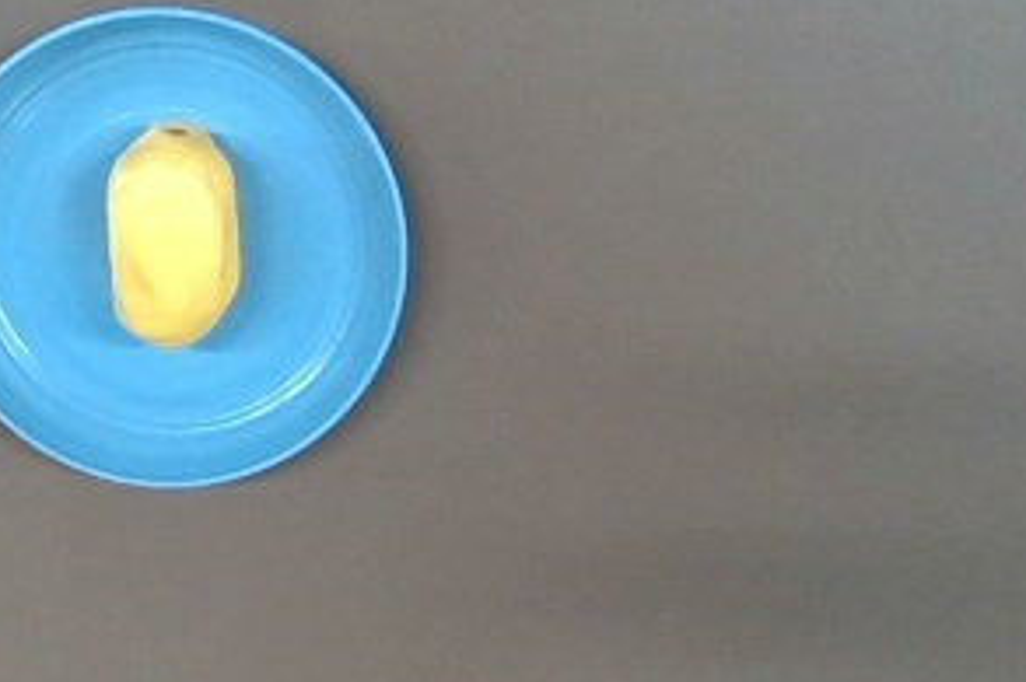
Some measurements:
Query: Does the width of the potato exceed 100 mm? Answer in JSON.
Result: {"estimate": false}
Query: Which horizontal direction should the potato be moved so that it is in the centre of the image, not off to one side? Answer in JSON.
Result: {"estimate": "right"}
